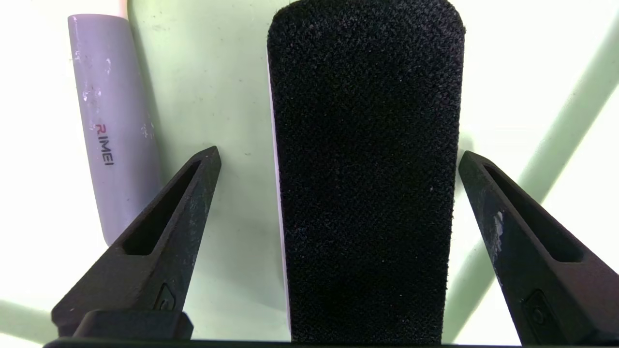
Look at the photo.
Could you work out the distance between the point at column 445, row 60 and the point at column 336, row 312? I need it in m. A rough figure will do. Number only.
0.09
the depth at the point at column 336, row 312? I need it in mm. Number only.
112
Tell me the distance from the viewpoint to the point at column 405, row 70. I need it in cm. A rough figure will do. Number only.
9
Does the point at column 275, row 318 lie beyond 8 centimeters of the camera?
Yes.
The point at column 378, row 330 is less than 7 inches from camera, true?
Yes.
